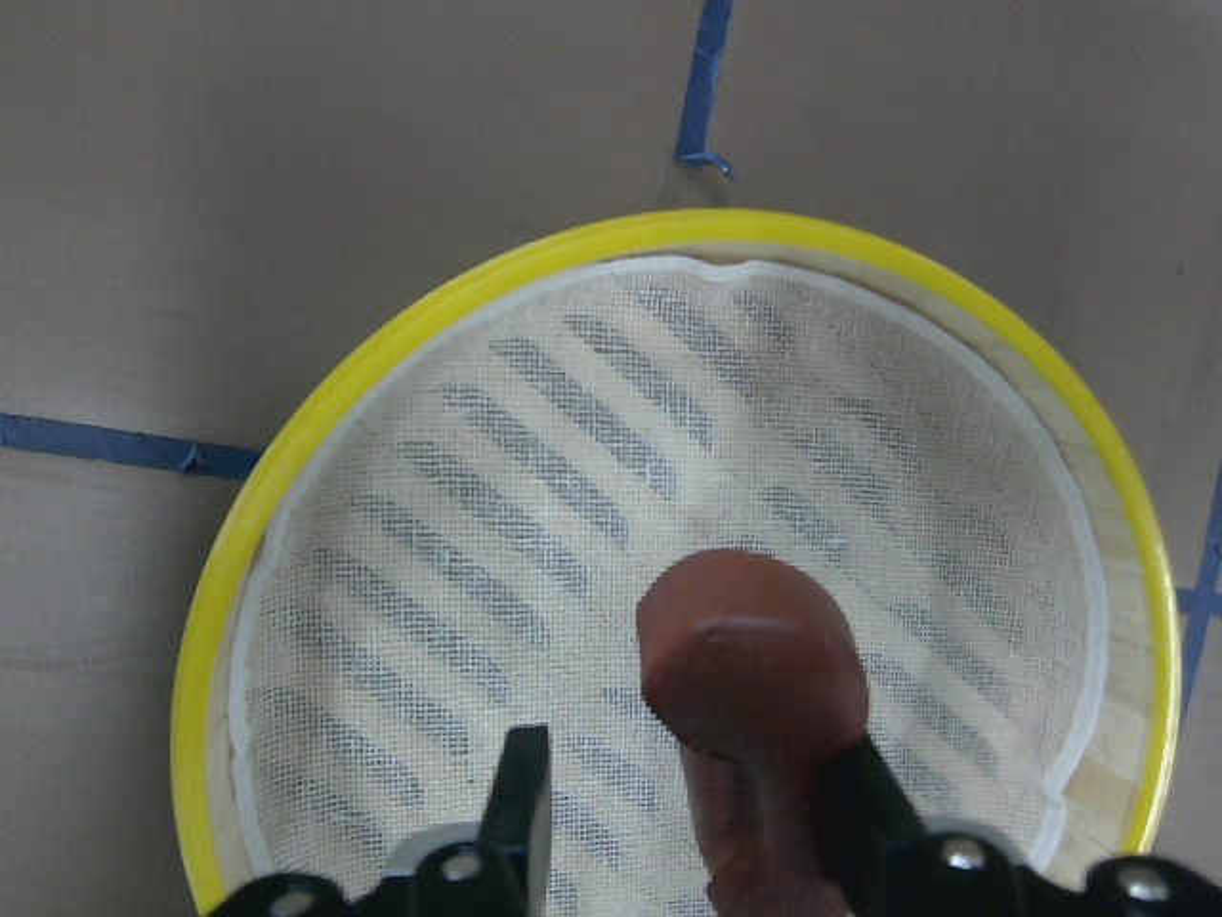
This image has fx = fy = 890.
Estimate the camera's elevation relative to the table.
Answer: 11.4 inches
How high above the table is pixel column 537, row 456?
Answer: 3.4 inches
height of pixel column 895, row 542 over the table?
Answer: 3.4 inches
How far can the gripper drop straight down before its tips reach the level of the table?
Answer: 5.6 inches
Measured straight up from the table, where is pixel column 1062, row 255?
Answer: 0.0 inches
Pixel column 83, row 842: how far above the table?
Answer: 0.0 inches
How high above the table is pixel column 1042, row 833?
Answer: 3.8 inches
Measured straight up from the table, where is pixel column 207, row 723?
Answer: 4.3 inches
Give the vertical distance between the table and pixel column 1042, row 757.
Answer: 3.7 inches
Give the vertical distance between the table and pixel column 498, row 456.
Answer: 3.4 inches
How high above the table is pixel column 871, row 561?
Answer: 3.4 inches
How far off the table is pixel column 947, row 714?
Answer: 3.4 inches
